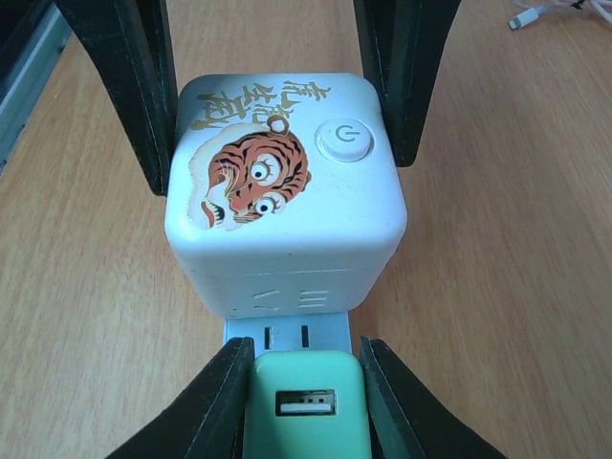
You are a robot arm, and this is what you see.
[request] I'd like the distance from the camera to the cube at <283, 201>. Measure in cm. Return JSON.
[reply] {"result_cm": 8.5}
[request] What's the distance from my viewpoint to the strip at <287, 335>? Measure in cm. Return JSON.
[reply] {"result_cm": 12.3}
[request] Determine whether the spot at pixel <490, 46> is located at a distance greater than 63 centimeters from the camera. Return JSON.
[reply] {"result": false}
